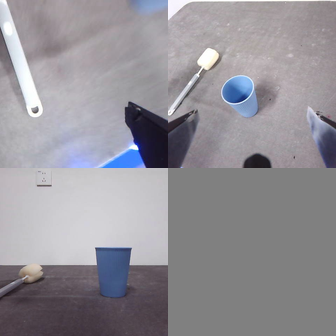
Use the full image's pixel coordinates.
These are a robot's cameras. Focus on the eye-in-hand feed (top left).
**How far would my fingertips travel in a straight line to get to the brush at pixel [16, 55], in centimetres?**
Looks like 16.6 cm.

